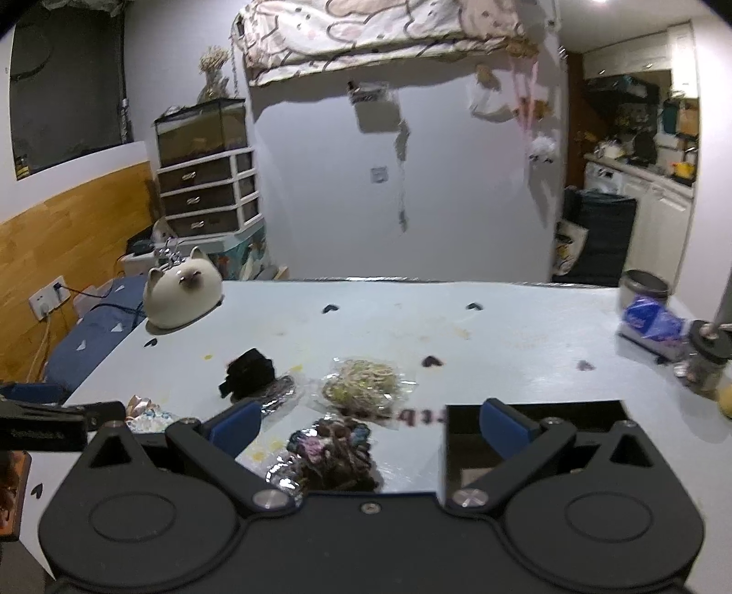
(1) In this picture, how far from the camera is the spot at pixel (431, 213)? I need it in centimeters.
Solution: The spot at pixel (431, 213) sits about 117.9 centimeters away.
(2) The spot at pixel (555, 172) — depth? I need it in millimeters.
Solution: Its depth is about 1014 millimeters.
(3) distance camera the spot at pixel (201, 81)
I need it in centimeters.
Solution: It's roughly 96.4 centimeters from the lens.
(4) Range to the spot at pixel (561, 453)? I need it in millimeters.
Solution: That's 71 millimeters.
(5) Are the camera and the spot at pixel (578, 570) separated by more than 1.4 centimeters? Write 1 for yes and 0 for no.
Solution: 1
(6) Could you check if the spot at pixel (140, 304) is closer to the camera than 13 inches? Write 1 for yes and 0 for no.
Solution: 0
